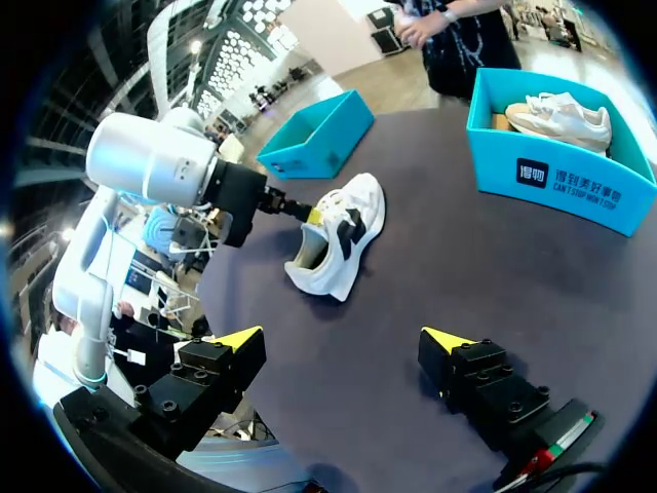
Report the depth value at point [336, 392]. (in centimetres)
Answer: Estimated at 32.3 centimetres.
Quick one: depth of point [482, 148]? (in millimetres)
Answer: It's 251 millimetres away.
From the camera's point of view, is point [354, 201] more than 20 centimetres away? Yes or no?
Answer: Yes
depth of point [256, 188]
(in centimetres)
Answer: It's 26.3 centimetres away.
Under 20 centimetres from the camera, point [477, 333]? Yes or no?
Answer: No
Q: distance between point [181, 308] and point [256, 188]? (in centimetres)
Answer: Roughly 396.4 centimetres in a straight line.
